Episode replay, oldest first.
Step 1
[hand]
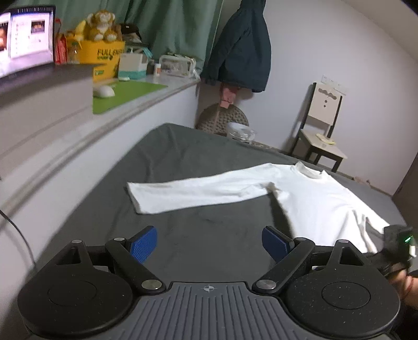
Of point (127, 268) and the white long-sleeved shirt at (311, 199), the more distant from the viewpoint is the white long-sleeved shirt at (311, 199).
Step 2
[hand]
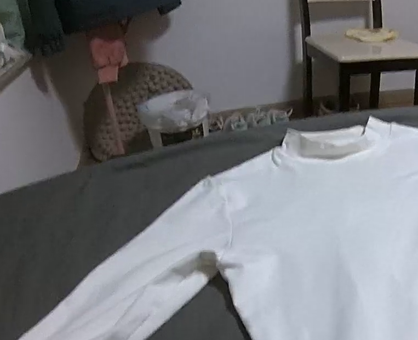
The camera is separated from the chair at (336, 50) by 144.7 cm.
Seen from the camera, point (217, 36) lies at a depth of 174.0 cm.
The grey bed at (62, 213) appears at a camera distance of 59.8 cm.
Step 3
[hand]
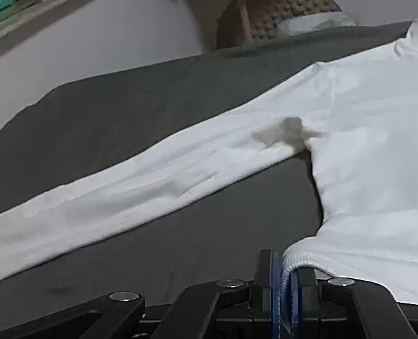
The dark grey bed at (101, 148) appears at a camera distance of 55.1 cm.
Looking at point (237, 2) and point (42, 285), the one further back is point (237, 2).
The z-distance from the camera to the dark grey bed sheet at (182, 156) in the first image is 60.1 cm.
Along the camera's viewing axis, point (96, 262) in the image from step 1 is 8.5 cm out.
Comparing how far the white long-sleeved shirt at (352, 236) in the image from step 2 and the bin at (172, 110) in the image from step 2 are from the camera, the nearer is the white long-sleeved shirt.
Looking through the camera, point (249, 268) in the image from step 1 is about 33.3 cm away.
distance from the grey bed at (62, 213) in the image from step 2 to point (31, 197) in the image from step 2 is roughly 11.5 cm
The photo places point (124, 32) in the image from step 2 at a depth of 146.3 cm.
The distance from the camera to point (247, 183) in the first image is 55.1 cm.
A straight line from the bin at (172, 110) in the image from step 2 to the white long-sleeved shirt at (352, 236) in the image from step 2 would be 113.7 cm long.
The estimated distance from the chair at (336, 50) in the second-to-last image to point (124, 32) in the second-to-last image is 78.4 cm.
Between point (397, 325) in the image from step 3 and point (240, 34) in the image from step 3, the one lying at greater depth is point (240, 34) in the image from step 3.
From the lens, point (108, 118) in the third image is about 63.5 cm away.
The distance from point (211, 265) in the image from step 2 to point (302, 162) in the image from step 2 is 24.1 cm.
